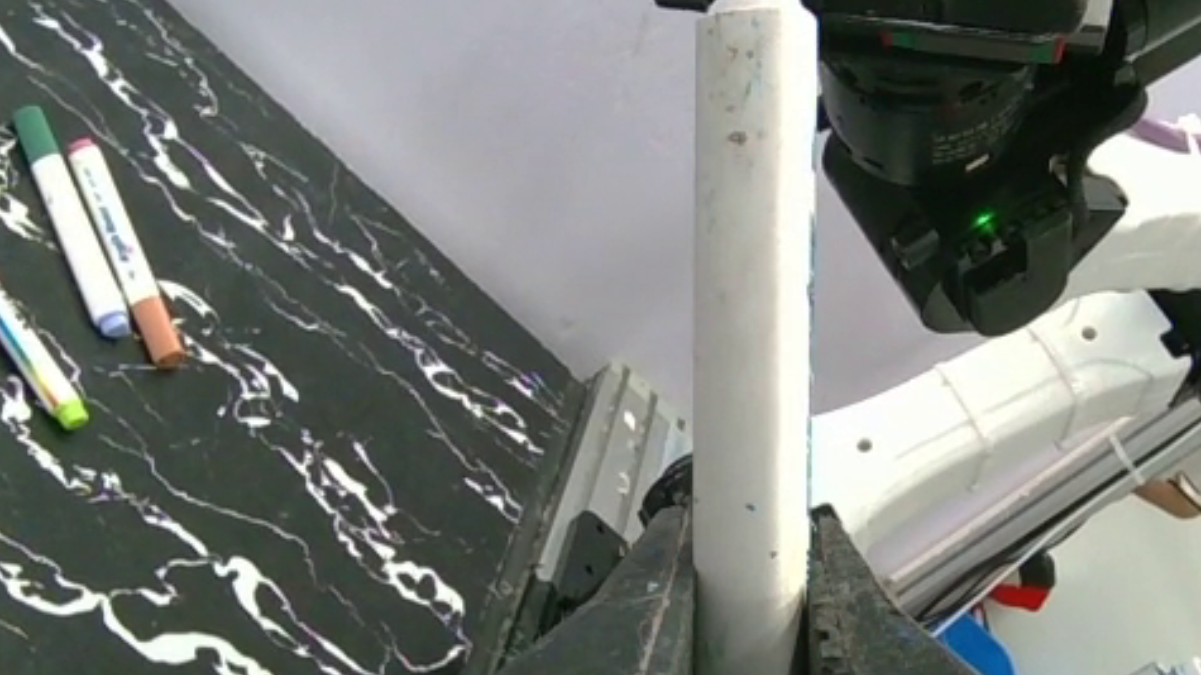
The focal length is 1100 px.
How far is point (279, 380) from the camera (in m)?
0.51
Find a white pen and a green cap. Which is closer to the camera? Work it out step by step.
White pen: at (759, 26), depth ≈ 10.6 cm
Green cap: at (31, 122), depth ≈ 46.9 cm
Compare the depths: 10.6 < 46.9
Closer to the camera: white pen
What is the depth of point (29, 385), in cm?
39.5
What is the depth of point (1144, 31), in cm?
26.6
